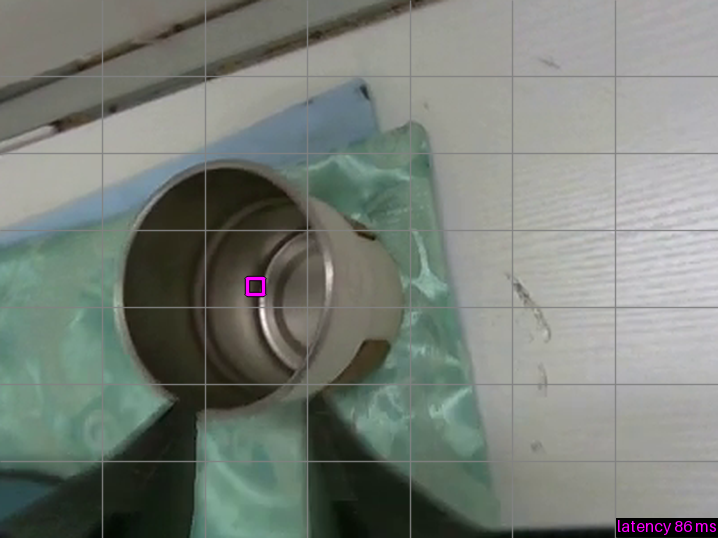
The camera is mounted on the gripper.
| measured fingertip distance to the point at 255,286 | 128 millimetres |
